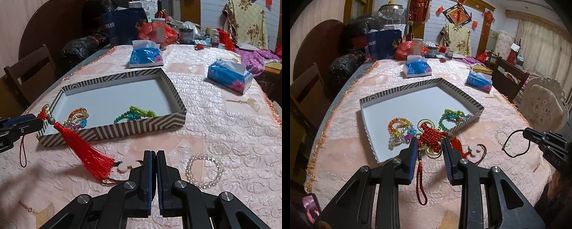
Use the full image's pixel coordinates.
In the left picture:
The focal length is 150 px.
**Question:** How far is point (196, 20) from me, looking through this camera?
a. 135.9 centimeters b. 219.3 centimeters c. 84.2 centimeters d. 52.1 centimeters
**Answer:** b.

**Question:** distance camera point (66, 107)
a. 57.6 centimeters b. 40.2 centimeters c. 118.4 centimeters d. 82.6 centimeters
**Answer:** b.

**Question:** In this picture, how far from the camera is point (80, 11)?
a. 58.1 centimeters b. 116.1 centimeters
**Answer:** b.

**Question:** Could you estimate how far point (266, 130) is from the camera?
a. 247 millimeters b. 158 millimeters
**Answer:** a.

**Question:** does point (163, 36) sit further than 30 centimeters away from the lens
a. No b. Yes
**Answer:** b.

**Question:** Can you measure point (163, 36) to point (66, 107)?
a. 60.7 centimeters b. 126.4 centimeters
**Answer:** a.

